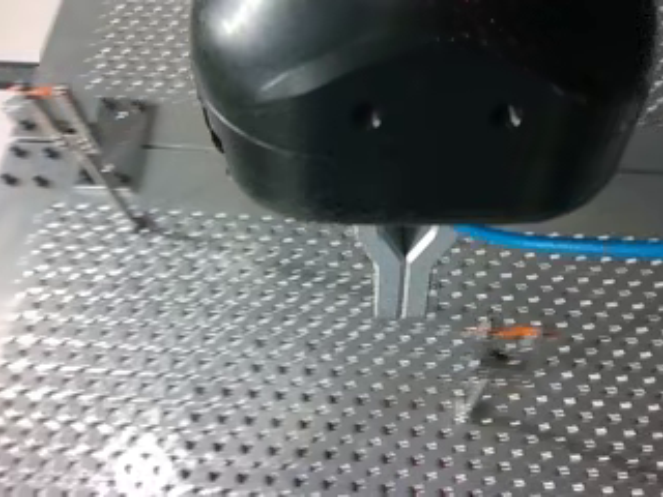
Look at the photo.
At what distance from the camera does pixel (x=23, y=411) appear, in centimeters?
46.4 centimeters
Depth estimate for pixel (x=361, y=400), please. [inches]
18.2 inches
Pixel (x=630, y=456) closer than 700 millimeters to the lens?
yes
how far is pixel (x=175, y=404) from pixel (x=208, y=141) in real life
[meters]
0.242 meters
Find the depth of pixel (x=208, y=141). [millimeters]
582 millimeters
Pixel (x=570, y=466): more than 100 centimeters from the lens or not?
no
